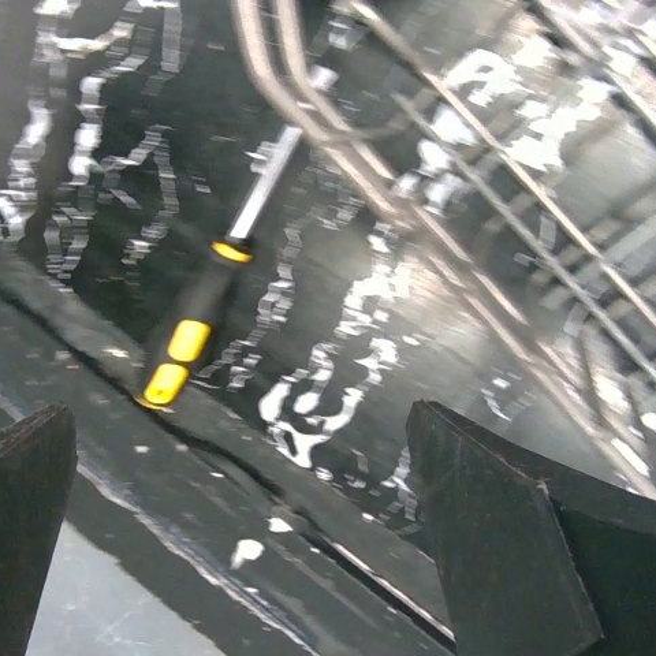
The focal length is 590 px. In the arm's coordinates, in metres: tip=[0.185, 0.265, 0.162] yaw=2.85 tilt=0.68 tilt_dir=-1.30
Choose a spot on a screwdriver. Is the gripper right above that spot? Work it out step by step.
Screwdriver: pixel (175, 351)
Spot straight below the gripper: (369, 284)
Error right in the image ~ -0.091 m
Error up in the image ~ -0.038 m
Image right, in the arm's axes = (cos(yaw), sin(yaw)) = (cos(2.85), sin(2.85)) = (-0.958, 0.287)
Image up, in the arm's axes = (-sin(yaw), cos(yaw)) = (-0.287, -0.958)
Move = error right * image right + error up * image up = -0.091 * (-0.958, 0.287) + (-0.038) * (-0.287, -0.958) = (0.098, 0.010) m
Goal = tip + move = (0.185, 0.265) + (0.098, 0.010) = (0.283, 0.275) m
Length of the move = sqrt(0.098**2 + 0.010**2) = 0.099 m
Lined up (within 0.02 m)? 0.099 >= 0.02, so no
